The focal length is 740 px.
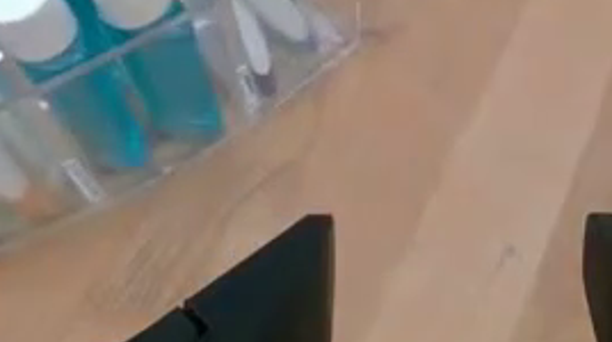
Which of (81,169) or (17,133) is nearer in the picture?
(17,133)

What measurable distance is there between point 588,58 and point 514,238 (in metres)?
0.090

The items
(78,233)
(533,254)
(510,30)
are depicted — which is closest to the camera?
(533,254)

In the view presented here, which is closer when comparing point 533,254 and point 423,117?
point 533,254

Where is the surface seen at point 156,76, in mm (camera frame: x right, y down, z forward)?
(-49, -32, 251)

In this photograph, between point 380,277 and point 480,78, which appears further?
point 480,78

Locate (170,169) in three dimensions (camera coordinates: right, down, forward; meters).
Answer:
(-0.052, -0.001, 0.295)

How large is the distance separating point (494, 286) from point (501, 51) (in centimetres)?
10.4

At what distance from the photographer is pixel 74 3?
23.7 cm

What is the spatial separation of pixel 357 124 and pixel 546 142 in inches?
2.98

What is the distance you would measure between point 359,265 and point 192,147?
0.081m

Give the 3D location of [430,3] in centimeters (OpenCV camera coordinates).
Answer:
(5.6, -7.5, 32.2)

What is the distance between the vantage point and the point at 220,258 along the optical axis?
277mm

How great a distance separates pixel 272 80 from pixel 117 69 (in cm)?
7.6

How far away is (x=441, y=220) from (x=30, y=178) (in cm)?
14.4

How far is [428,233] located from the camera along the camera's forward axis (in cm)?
27.3

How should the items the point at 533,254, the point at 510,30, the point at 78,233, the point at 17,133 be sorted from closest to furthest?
the point at 17,133
the point at 533,254
the point at 78,233
the point at 510,30

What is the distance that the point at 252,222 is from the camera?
28.2 centimetres

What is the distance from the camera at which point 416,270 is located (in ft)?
0.876

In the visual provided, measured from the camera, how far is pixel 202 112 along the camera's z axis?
11.12 inches

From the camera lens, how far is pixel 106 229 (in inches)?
11.31

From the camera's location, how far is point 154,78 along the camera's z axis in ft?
0.824

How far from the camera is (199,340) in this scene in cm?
7.0
